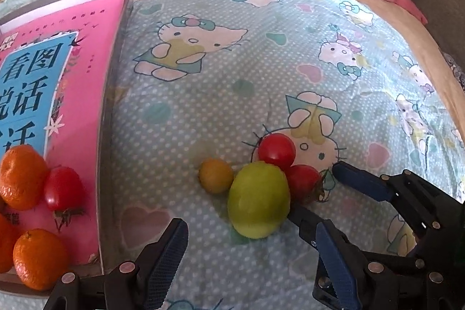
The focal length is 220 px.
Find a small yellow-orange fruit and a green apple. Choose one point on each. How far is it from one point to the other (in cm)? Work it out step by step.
Small yellow-orange fruit: at (216, 175), depth ≈ 14.3 cm
Green apple: at (258, 199), depth ≈ 13.4 cm
Offset across the image ≈ 3.0 cm
Depth offset = 14.3 - 13.4 = 0.9 cm
Distance = sqrt(offset across the image^2 + depth offset^2) = sqrt(3.0^2 + 0.9^2) = 3.1 cm
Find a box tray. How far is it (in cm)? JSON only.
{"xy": [114, 69], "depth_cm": 13.8}
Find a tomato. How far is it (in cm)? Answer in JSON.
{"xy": [63, 188], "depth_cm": 9.0}
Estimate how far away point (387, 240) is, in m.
0.17
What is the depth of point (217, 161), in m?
0.15
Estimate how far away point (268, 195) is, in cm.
13.5
